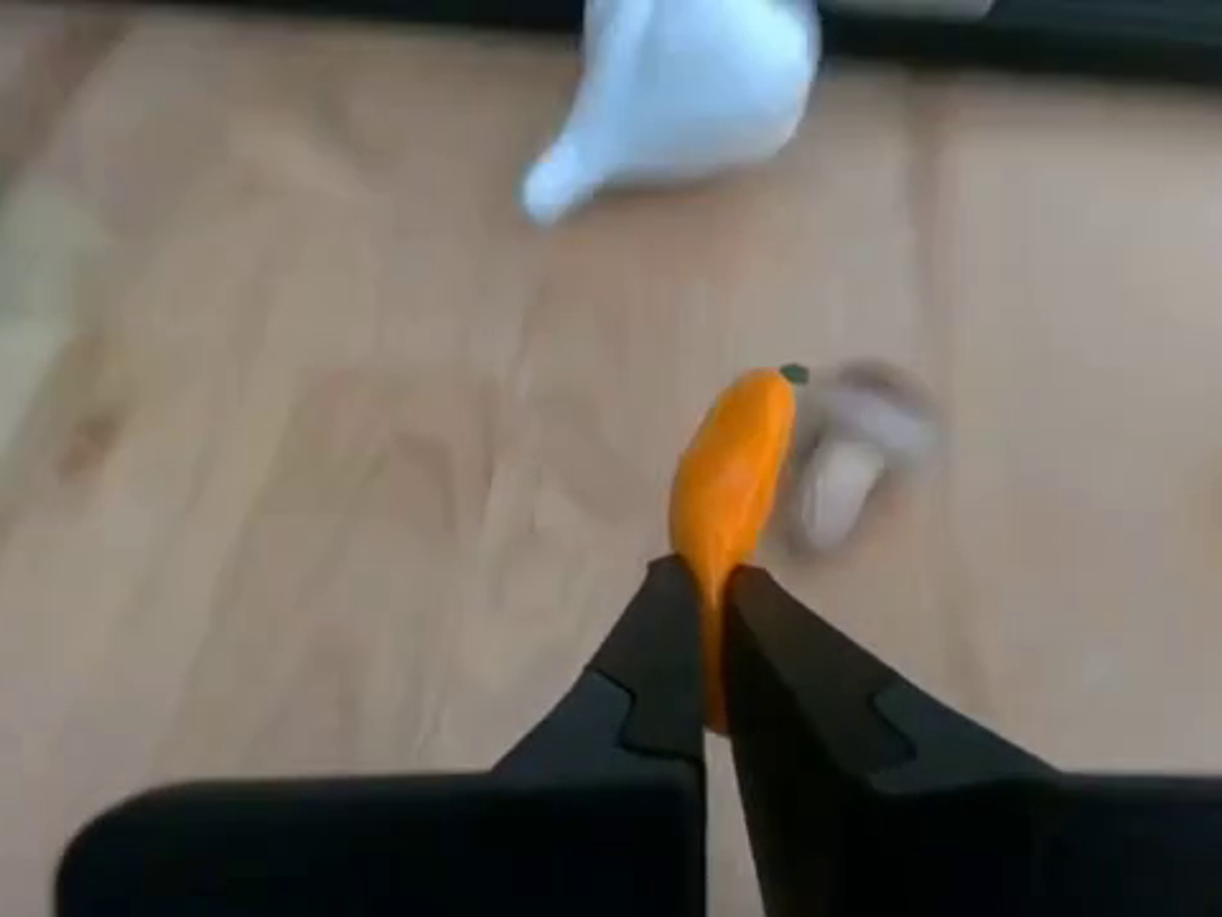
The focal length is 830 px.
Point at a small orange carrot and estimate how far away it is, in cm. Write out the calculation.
Pixel: (721, 497)
Edges: (670, 529), (754, 549)
Size in pixels = √((754 − 670)² + (549 − 529)²) = 86 px
True size ≈ 1.2 cm
Distance from the camera = focal length × true size ÷ size in pixels = 830 × 1.2 ÷ 86 = 11.6 cm
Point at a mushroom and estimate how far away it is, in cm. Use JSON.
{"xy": [869, 434], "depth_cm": 18.1}
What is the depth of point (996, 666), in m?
0.16
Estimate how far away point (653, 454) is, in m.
0.18
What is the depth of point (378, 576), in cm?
16.0
